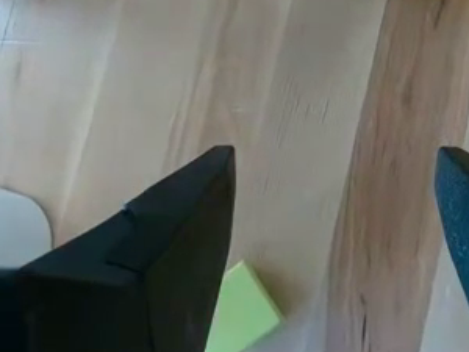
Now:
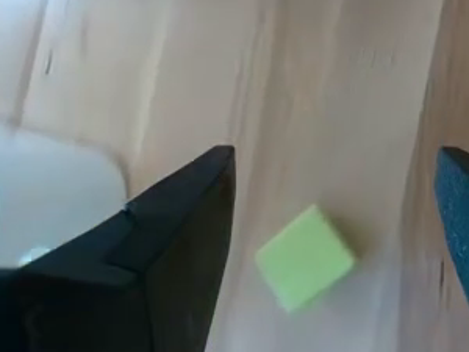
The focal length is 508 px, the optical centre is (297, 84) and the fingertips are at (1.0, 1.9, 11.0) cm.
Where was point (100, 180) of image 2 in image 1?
[27, 228]
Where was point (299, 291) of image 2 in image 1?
[225, 349]
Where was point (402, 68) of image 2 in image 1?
[332, 128]
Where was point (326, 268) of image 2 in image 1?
[252, 326]
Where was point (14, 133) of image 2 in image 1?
out of view
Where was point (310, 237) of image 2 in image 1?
[238, 294]
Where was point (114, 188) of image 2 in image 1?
[41, 236]
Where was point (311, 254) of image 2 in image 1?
[239, 311]
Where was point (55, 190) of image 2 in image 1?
out of view
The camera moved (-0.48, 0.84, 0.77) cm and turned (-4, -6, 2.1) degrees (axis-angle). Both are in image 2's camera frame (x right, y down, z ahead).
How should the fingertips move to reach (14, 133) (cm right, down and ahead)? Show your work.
In image 1: out of view, so can't triangulate
Estimated depth: about 25.6 cm
Right of the camera = (x - centre x) * depth / focal length = (14 - 297) * 25.6 / 508 = -14.3 cm
Down from the camera = (y - centre y) * depth / focal length = (133 - 84) * 25.6 / 508 = 2.5 cm
From the fingertips = (right, down, depth) - fingertips = (-14.3, 2.5, 25.6) - (1.0, 1.9, 11.0) = (-15.3, 0.6, 14.6) cm
If I closed now, would that point be between the fingertips? no
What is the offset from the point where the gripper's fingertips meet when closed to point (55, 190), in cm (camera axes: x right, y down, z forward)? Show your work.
In image 1: out of view, so can't triangulate
Estimated depth: about 21.7 cm
Right of the camera = (x - centre x) * depth / focal length = (55 - 297) * 21.7 / 508 = -10.3 cm
Down from the camera = (y - centre y) * depth / focal length = (190 - 84) * 21.7 / 508 = 4.5 cm
From the fingertips = (right, down, depth) - fingertips = (-10.3, 4.5, 21.7) - (1.0, 1.9, 11.0) = (-11.3, 2.6, 10.7) cm
If I closed now, would that point be between the fingertips? no
